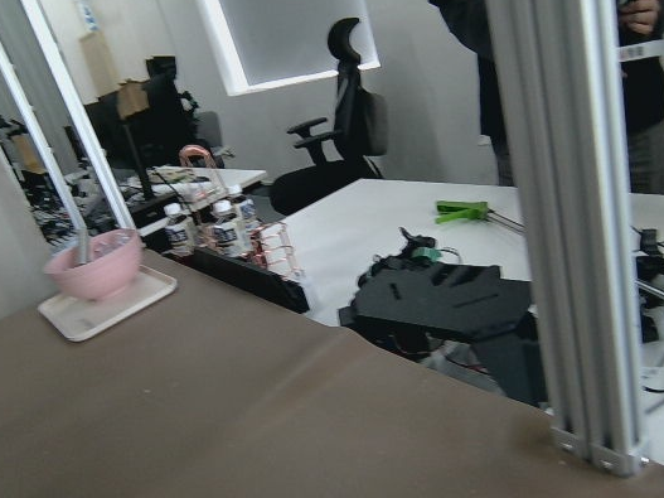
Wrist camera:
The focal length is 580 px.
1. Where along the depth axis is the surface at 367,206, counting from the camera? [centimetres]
155.3
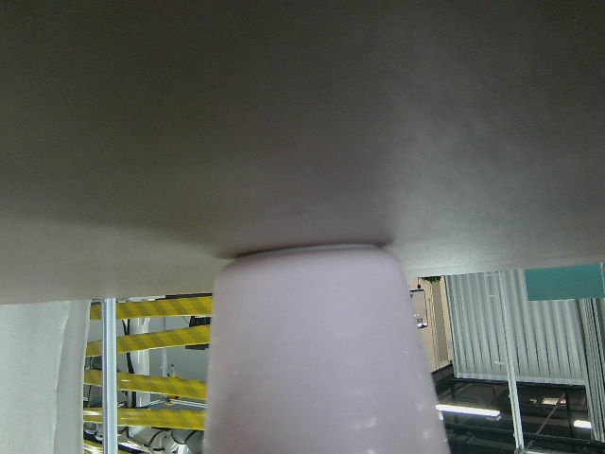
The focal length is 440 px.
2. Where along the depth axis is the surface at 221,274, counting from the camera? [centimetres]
10.7
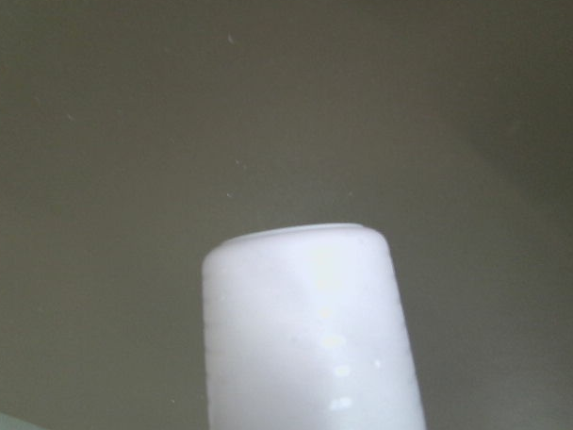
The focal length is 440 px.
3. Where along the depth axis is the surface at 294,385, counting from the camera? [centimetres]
8.0
